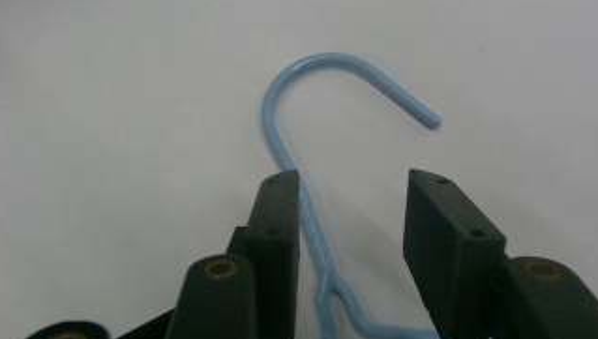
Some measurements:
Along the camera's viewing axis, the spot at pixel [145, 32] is 16.9 centimeters out.
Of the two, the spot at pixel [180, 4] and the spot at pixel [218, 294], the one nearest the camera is the spot at pixel [218, 294].
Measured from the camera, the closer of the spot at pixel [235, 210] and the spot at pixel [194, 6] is the spot at pixel [235, 210].
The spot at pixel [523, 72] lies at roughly 14.8 centimeters from the camera.
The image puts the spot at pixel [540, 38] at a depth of 15.2 centimeters.
